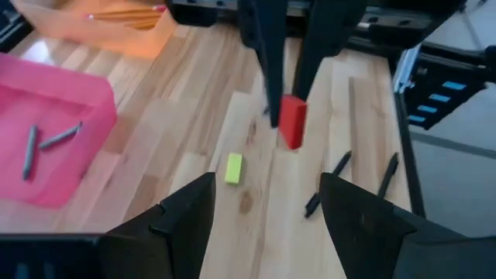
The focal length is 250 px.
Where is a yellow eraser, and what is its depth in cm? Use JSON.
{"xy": [233, 168], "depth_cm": 38.2}
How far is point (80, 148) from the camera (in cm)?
32.4
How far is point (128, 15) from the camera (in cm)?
54.5
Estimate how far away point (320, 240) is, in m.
0.34
